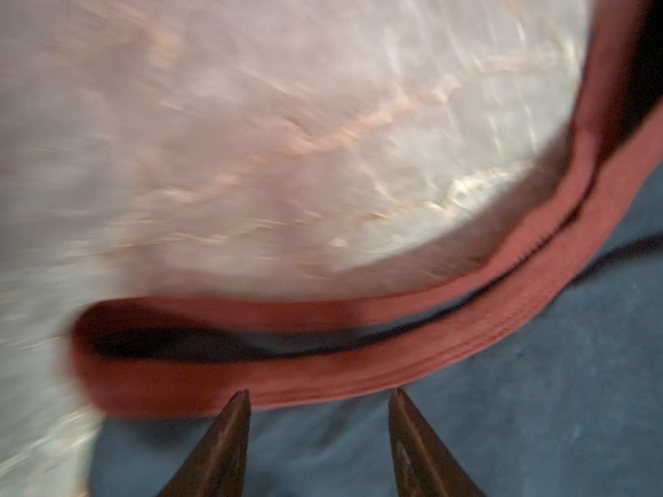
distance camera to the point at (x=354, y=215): 12 centimeters
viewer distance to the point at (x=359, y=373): 12 centimeters
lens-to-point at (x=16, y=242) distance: 13 centimeters
